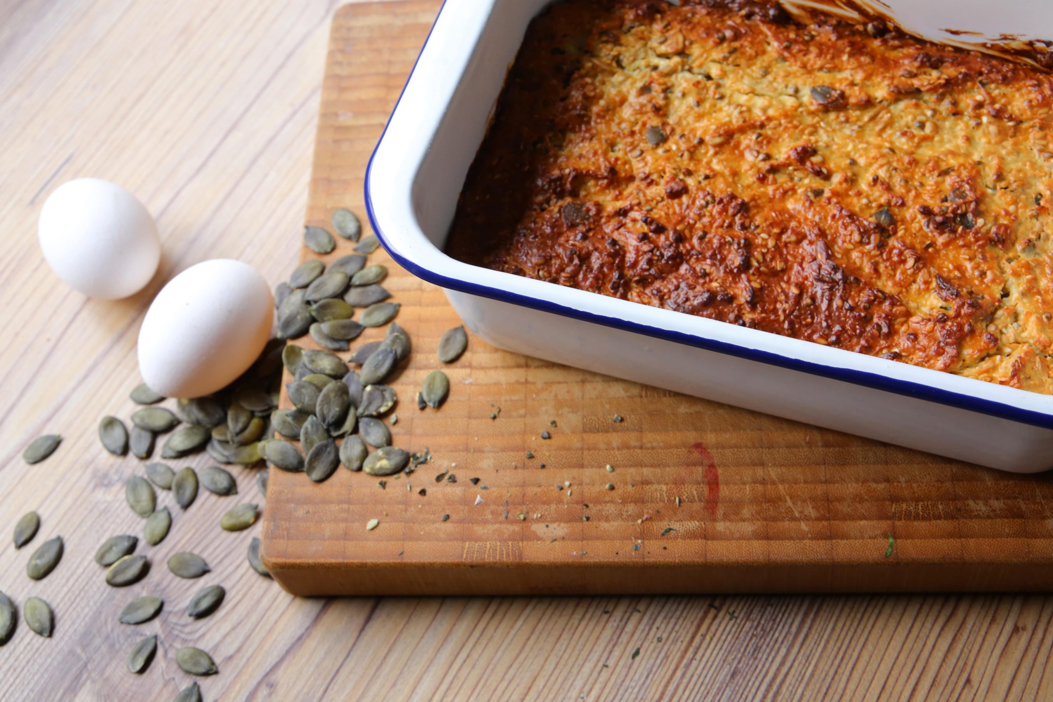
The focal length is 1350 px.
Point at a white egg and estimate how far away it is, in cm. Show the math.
Position in the image: (204, 328)
Edges: (151, 388), (257, 273)
Span in pixels = √((257 - 151)² + (388 - 273)²) = 156 px
Actual span ≈ 5.4 cm
Depth = focal length × actual span / span in pixels = 1350 × 5.4 / 156 = 46.7 cm
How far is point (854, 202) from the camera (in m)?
0.447
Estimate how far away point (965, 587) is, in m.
0.446
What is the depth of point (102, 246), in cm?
48.8
